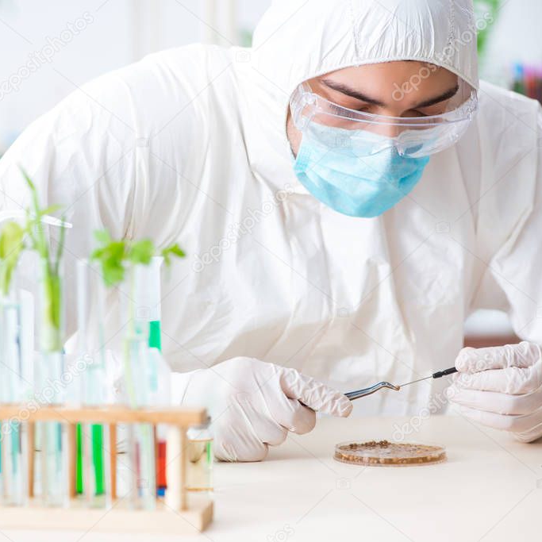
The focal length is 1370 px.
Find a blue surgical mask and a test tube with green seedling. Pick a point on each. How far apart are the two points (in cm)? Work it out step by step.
Blue surgical mask: at (354, 170), depth ≈ 122.2 cm
Test tube with green seedling: at (49, 344), depth ≈ 91.5 cm
Gap in the image plane ≈ 27.6 cm
Depth gap = 122.2 - 91.5 = 30.7 cm
Distance = √(gap in the image plane² + depth gap²) = √(27.6² + 30.7²) = 41.3 cm
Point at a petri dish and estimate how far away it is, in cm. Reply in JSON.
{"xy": [389, 454], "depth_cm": 108.0}
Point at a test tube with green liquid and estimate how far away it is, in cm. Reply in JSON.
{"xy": [90, 386], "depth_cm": 91.5}
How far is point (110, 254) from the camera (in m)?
0.903
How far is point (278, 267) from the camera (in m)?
1.285
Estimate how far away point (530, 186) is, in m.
1.341
